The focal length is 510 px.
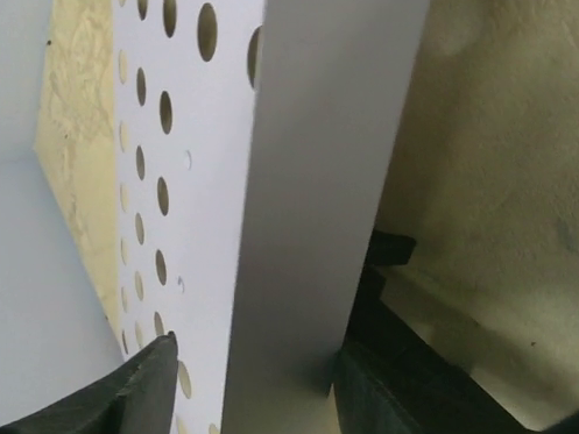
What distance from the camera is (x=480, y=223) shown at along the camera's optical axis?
16.8cm

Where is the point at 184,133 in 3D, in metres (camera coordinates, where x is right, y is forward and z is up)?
(-0.045, 0.215, 0.036)

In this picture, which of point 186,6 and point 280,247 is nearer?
point 280,247

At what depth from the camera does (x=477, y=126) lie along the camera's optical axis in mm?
160

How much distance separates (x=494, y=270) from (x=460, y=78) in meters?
0.063

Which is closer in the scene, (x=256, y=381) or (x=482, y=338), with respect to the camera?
(x=256, y=381)

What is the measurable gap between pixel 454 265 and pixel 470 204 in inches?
0.94

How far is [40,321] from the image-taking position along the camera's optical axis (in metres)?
0.522

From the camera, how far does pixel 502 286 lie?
0.168 meters

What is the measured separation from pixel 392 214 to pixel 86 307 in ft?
1.494

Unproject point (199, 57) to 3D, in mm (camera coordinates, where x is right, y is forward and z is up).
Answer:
(-34, 189, 59)

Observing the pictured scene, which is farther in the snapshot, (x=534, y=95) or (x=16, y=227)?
(x=16, y=227)

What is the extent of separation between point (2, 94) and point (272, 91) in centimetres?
48.4

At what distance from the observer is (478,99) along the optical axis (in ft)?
0.520

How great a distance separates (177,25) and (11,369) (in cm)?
43.9

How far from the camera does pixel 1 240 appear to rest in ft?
1.764

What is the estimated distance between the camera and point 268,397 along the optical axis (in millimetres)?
134

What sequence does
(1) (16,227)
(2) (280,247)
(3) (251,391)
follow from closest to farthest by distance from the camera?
(2) (280,247)
(3) (251,391)
(1) (16,227)

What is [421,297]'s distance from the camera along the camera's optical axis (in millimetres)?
195

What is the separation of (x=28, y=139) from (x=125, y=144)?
1.024 feet

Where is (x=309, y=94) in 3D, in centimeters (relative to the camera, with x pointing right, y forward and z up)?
(0.4, 9.6, 2.3)

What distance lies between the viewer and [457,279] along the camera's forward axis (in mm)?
181

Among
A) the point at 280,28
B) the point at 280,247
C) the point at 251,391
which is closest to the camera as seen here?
the point at 280,28
